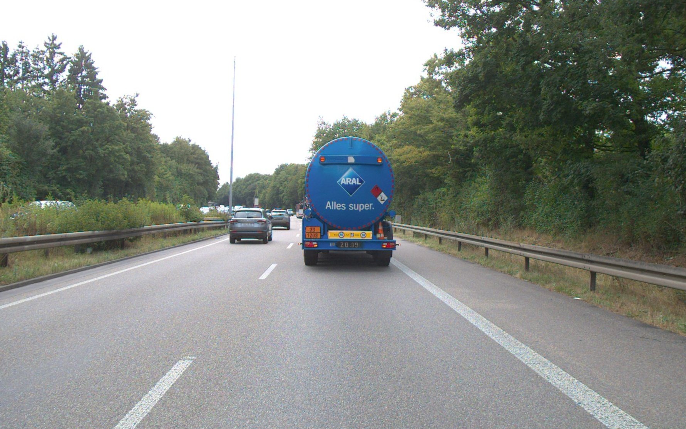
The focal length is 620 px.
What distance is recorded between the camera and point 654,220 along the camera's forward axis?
629 inches

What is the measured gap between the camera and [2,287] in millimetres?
11688

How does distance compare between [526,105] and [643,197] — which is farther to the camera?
[526,105]

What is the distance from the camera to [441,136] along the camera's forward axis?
4102cm

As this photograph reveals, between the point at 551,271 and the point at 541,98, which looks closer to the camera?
the point at 551,271

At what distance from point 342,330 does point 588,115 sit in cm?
1421

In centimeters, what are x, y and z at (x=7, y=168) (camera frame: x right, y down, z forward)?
(-2592, -342, 4805)

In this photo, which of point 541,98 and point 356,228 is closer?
point 356,228

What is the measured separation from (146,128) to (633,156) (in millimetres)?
67978

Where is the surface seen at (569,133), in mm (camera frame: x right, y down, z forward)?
(8217, -2782, 22458)

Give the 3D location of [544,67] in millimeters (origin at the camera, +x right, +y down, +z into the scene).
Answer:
(6990, -4880, 21546)

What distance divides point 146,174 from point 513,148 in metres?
60.3

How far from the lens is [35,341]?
7.17 metres

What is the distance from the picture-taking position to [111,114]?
66.7m

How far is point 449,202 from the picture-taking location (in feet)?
139

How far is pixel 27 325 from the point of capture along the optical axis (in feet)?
26.8

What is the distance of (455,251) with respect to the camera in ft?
78.3

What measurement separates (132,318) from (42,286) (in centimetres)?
472

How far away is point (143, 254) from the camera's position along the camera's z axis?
2060 cm

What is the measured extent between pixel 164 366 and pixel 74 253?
12.8m

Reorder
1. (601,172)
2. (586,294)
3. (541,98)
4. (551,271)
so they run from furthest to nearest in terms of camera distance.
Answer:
1. (541,98)
2. (601,172)
3. (551,271)
4. (586,294)

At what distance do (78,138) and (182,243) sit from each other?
1651 inches

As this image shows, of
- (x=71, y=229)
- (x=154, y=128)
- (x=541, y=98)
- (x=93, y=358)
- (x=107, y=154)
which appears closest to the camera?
(x=93, y=358)
